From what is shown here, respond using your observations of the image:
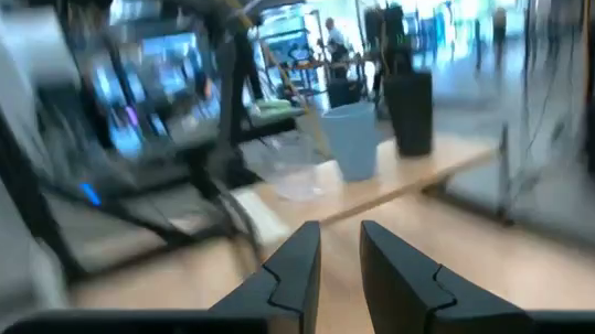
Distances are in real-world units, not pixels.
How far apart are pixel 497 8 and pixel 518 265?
3.43m

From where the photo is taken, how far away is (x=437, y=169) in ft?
1.80

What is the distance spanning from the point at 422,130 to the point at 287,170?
226mm

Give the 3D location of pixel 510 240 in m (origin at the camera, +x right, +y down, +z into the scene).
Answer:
(0.362, 0.126, 0.588)

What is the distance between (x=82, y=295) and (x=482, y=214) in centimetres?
75.7

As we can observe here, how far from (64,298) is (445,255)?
2.179 ft

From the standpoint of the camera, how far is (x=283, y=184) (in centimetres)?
50.9

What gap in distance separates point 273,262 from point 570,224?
7.087ft

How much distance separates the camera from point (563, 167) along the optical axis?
7.732 ft

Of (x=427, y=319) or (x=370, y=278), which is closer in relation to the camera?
(x=427, y=319)

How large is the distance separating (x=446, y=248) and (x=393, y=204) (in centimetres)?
20.3

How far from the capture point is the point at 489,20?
3251 millimetres

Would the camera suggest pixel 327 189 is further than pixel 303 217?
Yes

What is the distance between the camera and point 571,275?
48.6 cm

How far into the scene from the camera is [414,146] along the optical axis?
1.864 ft

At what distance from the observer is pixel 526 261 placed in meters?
0.53

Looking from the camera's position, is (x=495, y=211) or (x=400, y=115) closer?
(x=400, y=115)

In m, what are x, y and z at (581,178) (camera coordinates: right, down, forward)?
(1.785, 0.069, 2.159)

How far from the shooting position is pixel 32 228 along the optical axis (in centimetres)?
65.3

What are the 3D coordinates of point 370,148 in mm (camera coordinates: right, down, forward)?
(109, -28, 529)

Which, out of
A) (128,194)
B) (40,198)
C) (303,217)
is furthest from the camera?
(128,194)

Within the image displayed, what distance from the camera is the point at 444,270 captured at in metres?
0.07

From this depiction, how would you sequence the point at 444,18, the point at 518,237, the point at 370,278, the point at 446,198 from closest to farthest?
the point at 370,278 → the point at 518,237 → the point at 446,198 → the point at 444,18
